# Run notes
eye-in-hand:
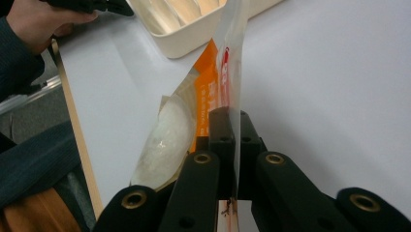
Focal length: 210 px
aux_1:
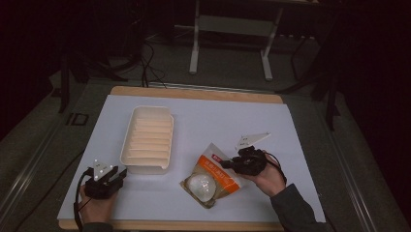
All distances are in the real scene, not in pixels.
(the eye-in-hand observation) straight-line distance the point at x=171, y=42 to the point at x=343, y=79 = 20.1 centimeters
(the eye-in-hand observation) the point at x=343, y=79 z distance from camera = 23.3 centimeters
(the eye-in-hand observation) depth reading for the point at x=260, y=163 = 7.0 centimeters
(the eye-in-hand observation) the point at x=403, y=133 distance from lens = 19.7 centimeters
